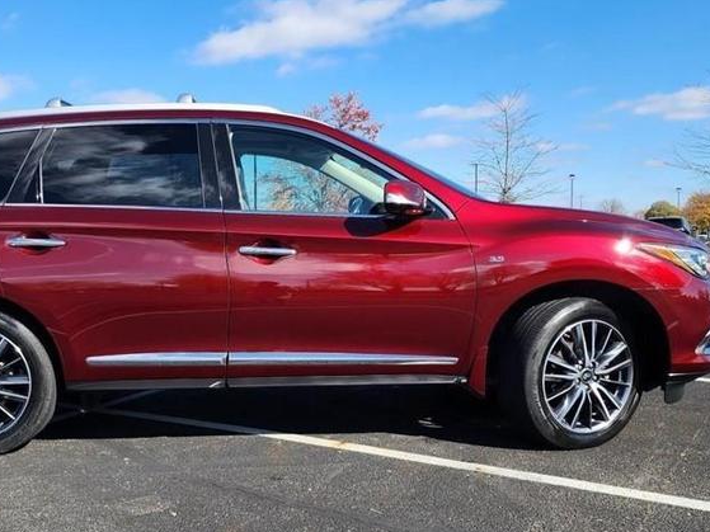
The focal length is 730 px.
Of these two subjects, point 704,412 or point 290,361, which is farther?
point 704,412

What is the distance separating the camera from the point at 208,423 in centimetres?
448

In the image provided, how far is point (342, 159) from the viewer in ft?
13.5

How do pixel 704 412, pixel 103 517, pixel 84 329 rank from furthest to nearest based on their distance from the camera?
pixel 704 412
pixel 84 329
pixel 103 517

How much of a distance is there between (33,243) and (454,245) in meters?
2.23

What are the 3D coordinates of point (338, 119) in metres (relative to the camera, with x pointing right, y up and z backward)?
(-0.82, 6.39, -32.60)

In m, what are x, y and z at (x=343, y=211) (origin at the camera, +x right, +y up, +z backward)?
(-0.07, 0.29, -3.97)

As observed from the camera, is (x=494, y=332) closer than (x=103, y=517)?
No

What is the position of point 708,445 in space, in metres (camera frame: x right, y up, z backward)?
(1.96, -1.01, -4.28)

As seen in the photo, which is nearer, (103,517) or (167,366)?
(103,517)

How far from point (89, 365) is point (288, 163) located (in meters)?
1.56

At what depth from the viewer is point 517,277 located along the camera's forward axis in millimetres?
4011

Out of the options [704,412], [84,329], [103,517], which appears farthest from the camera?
[704,412]

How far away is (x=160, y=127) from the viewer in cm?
398

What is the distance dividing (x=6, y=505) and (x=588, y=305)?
312 cm

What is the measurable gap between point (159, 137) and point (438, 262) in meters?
1.67

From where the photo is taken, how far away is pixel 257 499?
3207 mm

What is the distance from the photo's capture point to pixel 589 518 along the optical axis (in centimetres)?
314

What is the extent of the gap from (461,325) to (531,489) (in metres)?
0.94

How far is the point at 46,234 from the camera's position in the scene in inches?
145

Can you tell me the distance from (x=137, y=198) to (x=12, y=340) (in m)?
1.02

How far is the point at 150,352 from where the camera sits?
3.76 metres

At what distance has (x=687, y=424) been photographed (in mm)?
4706
